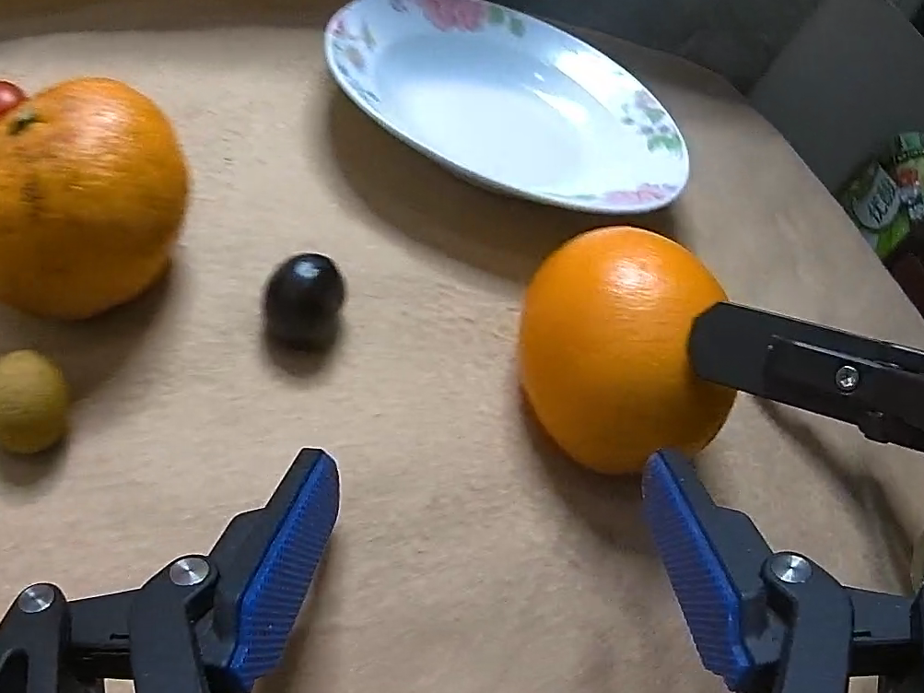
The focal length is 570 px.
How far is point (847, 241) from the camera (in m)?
0.365
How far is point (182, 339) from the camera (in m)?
0.143
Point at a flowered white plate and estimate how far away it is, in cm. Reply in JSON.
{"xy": [497, 95], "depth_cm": 27.8}
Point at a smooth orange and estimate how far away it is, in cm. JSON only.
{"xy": [609, 311], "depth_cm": 13.8}
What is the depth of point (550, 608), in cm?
13.2
